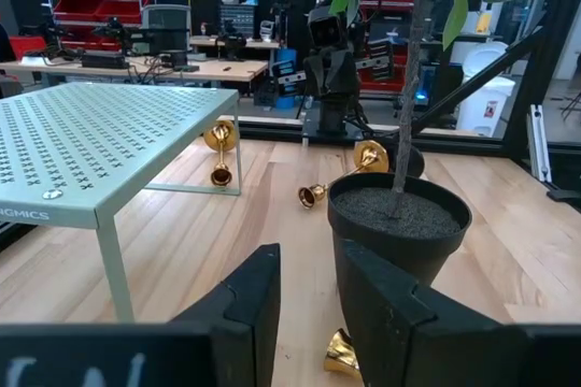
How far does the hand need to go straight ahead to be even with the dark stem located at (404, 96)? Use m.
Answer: 0.179 m
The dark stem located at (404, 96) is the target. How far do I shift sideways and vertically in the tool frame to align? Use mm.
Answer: 84 mm to the right, 37 mm up
